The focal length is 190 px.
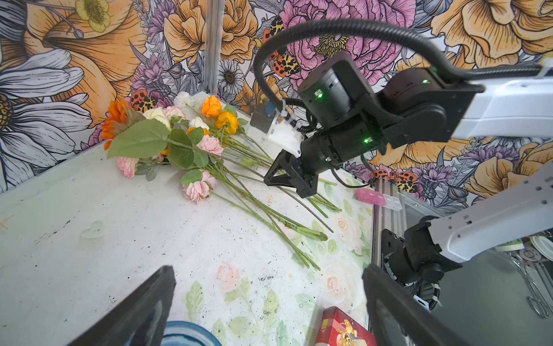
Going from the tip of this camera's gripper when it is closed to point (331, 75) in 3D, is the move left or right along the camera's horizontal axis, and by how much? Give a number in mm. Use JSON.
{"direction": "right", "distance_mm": 71}

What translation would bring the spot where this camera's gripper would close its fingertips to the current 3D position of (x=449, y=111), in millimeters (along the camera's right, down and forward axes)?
(187, -104, 106)

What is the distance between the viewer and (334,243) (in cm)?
48.2

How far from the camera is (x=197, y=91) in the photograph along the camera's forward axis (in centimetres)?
76.3

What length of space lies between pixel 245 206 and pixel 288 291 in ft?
0.622

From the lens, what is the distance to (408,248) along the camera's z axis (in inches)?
16.06

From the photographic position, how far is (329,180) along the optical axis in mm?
620

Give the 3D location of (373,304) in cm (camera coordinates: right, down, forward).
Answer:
(4.8, 5.9, 8.9)

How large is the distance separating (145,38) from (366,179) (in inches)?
31.40

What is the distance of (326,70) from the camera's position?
219mm

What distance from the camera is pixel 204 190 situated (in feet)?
1.401

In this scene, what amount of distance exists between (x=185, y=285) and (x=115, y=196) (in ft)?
0.757

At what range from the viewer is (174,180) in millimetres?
468

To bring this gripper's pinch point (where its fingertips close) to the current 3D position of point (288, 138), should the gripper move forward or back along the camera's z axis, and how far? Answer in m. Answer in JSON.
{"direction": "forward", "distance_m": 0.205}

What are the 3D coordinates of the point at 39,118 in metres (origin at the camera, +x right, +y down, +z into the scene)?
(-0.438, -0.085, 0.370)

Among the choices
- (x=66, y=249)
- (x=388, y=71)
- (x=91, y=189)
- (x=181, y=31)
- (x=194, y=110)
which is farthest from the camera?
(x=194, y=110)

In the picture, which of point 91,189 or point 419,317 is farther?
point 91,189

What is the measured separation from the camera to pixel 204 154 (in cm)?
44.2

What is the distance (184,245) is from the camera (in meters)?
0.385

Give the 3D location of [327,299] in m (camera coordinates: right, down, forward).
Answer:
(0.118, 0.252, 0.394)

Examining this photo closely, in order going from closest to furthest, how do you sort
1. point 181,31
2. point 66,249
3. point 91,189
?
1. point 66,249
2. point 91,189
3. point 181,31

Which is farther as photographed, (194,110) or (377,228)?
(194,110)

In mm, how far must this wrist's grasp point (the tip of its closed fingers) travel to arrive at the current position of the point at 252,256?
339

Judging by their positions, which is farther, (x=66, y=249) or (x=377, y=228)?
(x=377, y=228)

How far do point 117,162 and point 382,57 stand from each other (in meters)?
0.711

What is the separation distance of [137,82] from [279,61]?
1.366 ft

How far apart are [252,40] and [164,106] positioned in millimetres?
352
